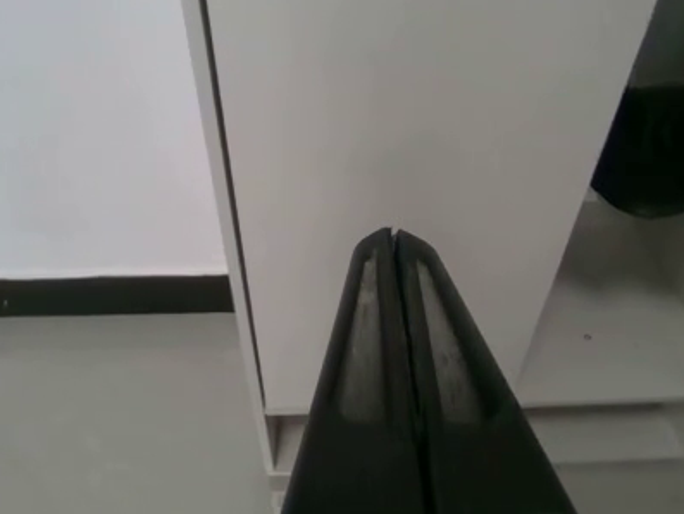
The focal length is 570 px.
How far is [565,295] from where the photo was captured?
58.1 centimetres

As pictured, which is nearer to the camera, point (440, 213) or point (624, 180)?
point (440, 213)

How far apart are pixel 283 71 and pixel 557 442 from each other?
0.49 m

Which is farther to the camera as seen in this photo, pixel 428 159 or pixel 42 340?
pixel 42 340

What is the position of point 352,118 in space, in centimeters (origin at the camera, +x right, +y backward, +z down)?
(0.5, -28.7, -7.0)

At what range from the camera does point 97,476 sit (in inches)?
21.90

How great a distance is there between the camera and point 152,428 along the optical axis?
596 millimetres

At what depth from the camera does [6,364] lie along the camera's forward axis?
652 mm

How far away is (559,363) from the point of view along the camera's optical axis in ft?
1.71

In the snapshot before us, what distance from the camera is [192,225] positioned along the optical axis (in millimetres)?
634

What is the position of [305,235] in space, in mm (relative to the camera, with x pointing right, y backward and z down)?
(-22, -334, -13)

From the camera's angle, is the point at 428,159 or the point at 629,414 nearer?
the point at 428,159

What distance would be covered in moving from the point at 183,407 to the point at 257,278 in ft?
1.08

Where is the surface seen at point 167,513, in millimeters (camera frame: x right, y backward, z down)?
(-166, -530, 243)

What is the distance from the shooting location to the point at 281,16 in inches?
9.85

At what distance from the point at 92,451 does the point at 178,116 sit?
1.150 feet

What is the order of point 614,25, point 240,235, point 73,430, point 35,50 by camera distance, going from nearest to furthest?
point 614,25 < point 240,235 < point 35,50 < point 73,430

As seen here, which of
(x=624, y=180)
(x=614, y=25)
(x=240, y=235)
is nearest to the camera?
(x=614, y=25)

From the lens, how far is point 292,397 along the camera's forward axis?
0.44 meters

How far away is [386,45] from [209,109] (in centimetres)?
8.9

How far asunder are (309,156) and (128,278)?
45.3 centimetres

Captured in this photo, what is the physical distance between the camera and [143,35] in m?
0.50

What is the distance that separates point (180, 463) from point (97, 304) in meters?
0.24
